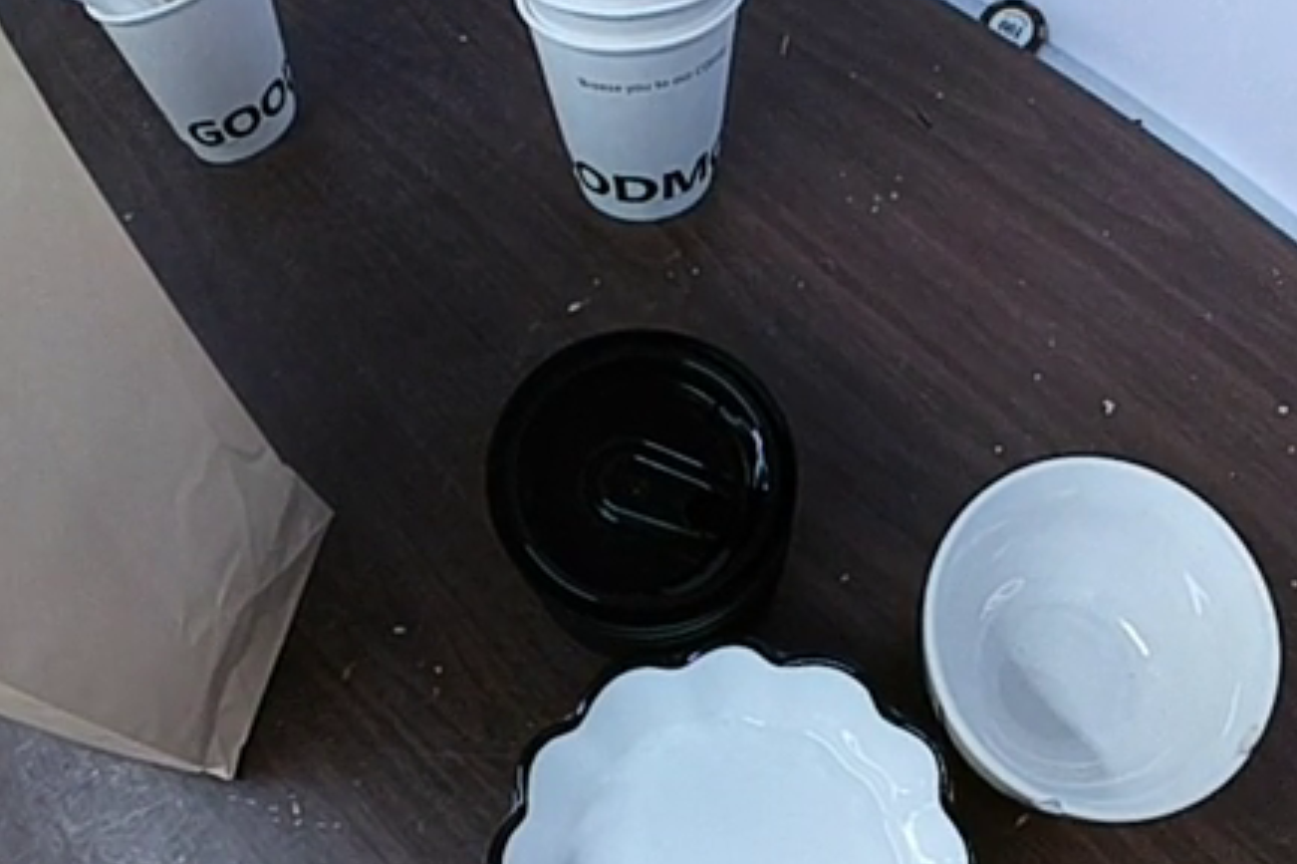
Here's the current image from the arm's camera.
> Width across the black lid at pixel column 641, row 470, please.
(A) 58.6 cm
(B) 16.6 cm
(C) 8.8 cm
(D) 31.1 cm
C
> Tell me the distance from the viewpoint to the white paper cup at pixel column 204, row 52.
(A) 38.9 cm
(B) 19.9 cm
A
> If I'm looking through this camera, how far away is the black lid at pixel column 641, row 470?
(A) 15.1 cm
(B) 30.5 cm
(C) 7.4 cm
B
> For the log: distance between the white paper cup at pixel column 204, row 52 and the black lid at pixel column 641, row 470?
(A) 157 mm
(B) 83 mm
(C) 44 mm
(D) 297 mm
D
